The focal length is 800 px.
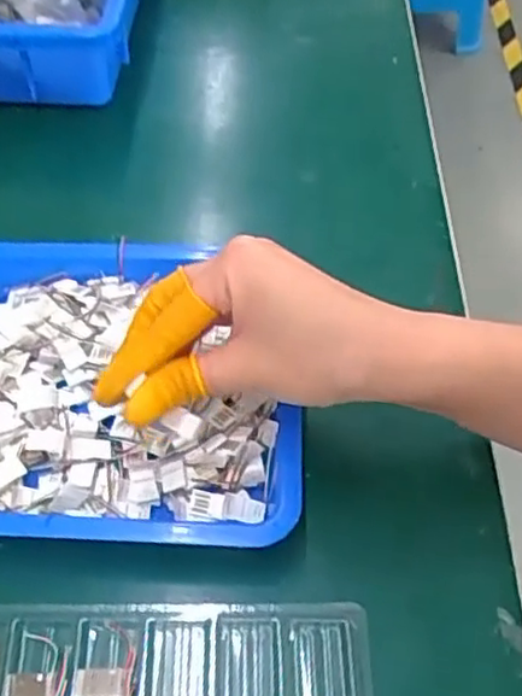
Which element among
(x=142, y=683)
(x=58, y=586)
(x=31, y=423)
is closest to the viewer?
(x=142, y=683)

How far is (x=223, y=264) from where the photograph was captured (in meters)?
0.32

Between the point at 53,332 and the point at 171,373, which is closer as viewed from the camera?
the point at 171,373

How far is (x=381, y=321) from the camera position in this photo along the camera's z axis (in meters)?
0.33

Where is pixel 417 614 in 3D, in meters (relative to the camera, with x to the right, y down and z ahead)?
(0.066, 0.114, 0.340)

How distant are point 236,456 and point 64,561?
0.301 ft

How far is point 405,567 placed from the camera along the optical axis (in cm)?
35.2

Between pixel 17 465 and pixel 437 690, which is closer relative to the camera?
pixel 437 690

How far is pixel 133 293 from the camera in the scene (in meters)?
0.42

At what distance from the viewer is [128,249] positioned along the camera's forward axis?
1.414 feet

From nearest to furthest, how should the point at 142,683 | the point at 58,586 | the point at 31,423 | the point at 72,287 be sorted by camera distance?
the point at 142,683 < the point at 58,586 < the point at 31,423 < the point at 72,287

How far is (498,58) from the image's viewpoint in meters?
2.00

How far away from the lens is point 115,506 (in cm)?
35.7

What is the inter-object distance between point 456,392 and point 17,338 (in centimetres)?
22.1

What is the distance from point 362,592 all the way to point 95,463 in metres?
0.13

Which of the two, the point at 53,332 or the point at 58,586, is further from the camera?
the point at 53,332

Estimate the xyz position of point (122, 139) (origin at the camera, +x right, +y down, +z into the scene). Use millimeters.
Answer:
(-100, -148, 575)

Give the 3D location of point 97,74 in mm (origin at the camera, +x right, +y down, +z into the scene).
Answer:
(-108, -178, 528)

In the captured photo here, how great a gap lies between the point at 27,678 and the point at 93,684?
0.088ft

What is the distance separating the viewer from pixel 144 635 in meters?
0.32

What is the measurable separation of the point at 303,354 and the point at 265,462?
0.07 m

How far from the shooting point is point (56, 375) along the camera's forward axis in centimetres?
40.2

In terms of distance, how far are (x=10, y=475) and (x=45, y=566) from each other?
0.04 m
